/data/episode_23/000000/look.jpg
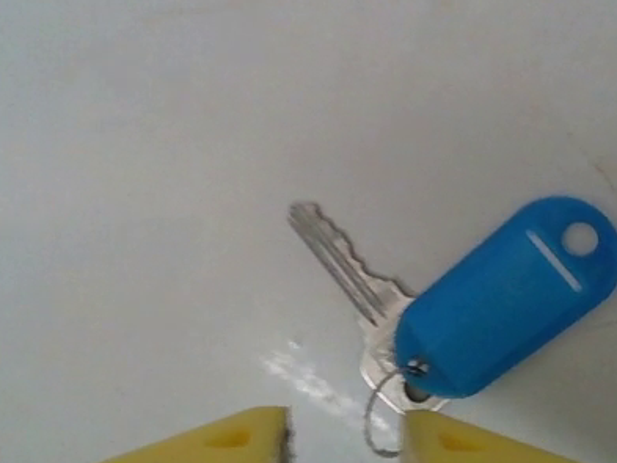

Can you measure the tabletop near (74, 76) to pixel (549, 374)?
Approximately 0.147 m.

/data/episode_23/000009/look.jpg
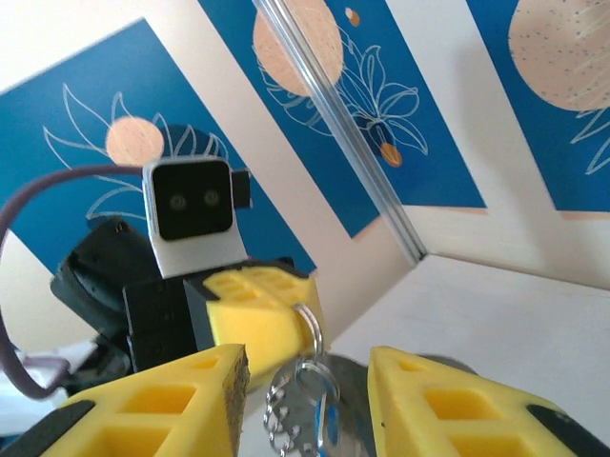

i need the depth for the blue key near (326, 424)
It's about 0.123 m away.

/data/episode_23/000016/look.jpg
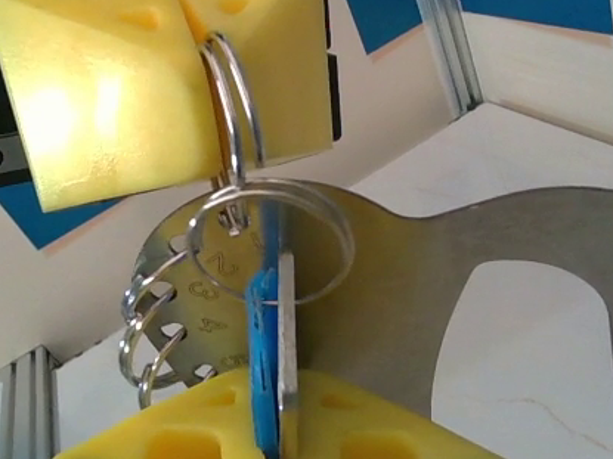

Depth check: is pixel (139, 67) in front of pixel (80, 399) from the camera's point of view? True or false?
true

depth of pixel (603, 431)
Roughly 0.441 m.

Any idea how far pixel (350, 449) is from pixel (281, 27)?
Roughly 0.054 m in a straight line.

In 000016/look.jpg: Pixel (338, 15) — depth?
Somewhere near 0.775 m.

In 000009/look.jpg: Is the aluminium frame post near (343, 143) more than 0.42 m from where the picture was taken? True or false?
true

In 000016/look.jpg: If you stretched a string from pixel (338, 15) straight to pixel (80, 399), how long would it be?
Straight line: 0.590 m.

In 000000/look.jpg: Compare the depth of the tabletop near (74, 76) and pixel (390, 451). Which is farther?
The more distant is the tabletop near (74, 76).

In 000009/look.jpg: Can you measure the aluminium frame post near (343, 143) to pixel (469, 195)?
Around 0.304 m.

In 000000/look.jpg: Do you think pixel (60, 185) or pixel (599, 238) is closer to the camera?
Pixel (599, 238), by the look of it.

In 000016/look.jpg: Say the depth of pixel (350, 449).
The depth is 0.073 m.

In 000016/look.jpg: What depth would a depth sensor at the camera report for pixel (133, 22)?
Roughly 0.071 m from the viewpoint.

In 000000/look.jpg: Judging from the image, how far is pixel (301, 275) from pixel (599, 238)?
The distance is about 0.064 m.

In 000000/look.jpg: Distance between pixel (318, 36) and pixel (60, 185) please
Around 0.092 m, point to point.

